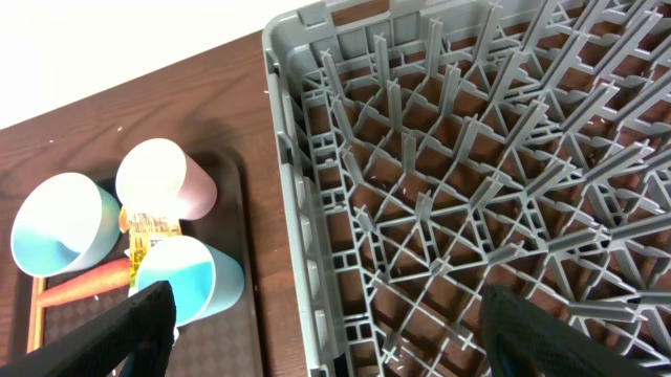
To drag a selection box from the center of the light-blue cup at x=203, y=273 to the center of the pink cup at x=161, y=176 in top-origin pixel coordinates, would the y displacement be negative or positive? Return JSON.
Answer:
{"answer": "negative"}
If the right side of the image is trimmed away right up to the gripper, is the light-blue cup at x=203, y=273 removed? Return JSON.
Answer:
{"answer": "no"}
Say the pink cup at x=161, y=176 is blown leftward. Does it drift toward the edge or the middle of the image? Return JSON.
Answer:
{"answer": "the edge"}
